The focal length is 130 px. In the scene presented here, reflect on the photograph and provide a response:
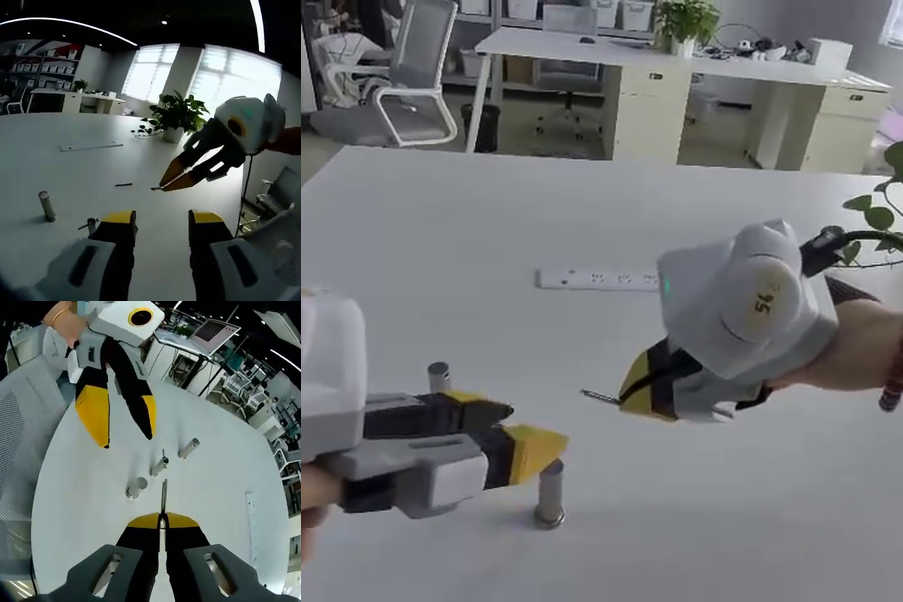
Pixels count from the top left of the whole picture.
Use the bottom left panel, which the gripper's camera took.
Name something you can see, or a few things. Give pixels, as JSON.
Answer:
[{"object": "cotter pin", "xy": [163, 492]}]

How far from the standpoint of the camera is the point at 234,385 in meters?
2.12

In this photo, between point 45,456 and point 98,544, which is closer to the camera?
point 98,544

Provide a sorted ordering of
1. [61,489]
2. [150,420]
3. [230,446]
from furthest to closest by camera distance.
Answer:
[230,446]
[61,489]
[150,420]

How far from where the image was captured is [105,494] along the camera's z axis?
0.22 metres

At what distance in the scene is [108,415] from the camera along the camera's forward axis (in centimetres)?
9.5

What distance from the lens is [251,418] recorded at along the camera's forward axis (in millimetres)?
2641

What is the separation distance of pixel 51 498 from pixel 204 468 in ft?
1.20

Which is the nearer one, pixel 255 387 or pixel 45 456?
pixel 45 456

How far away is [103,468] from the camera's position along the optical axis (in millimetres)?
244

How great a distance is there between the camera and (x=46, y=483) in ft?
0.61

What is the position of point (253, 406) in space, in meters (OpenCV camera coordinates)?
(2.508, -1.144, 2.392)

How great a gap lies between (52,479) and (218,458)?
0.44 m

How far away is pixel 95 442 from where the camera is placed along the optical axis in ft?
0.87

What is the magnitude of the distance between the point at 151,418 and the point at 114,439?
6.95 inches

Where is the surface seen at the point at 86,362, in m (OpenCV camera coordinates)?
(-0.056, -0.077, 0.086)

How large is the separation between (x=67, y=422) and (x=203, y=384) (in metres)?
2.10

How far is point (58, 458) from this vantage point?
0.715 ft
